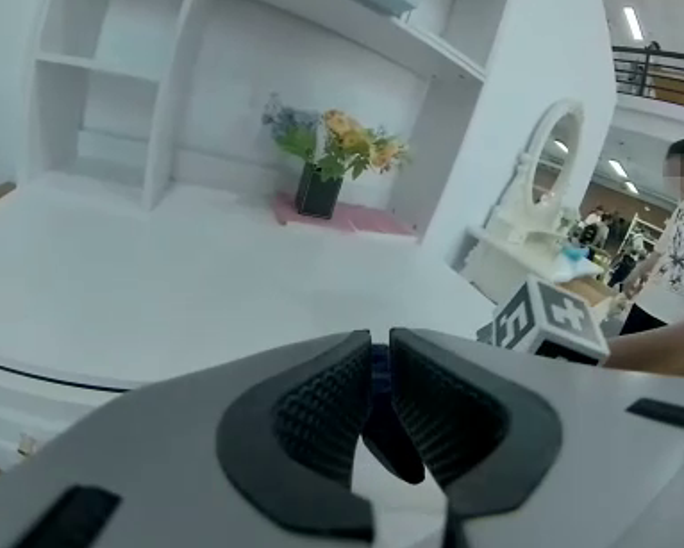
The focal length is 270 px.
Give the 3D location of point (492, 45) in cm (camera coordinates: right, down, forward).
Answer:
(39.8, -59.1, 47.7)

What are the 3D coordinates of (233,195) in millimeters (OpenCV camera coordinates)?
(-293, -197, 675)

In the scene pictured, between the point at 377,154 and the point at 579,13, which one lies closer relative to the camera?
the point at 377,154

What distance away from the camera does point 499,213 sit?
3.909 feet

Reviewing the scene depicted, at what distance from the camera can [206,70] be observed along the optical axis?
0.507m

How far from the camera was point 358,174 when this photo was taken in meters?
0.618

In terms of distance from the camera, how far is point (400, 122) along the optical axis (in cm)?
76.2

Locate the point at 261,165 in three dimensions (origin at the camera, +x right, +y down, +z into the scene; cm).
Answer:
(-23.1, -29.4, 69.9)

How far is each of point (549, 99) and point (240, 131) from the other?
1.458m

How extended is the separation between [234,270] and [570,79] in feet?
5.988

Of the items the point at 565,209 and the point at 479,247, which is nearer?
the point at 479,247

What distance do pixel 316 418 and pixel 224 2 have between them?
2.632ft

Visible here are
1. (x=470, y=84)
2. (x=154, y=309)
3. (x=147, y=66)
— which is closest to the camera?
(x=154, y=309)

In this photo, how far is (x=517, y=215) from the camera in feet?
4.029

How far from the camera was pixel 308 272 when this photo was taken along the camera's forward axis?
49.5cm

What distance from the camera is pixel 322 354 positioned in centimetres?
9.8

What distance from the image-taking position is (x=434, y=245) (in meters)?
1.190

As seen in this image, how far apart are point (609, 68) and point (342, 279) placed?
7.916 ft

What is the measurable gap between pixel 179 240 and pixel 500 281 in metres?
1.177

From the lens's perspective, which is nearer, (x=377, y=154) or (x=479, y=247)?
(x=377, y=154)

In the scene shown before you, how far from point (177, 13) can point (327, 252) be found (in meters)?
0.674

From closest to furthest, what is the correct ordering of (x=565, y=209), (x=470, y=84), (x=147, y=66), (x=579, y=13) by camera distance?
(x=147, y=66), (x=470, y=84), (x=579, y=13), (x=565, y=209)

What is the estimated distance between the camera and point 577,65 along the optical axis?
0.868 meters
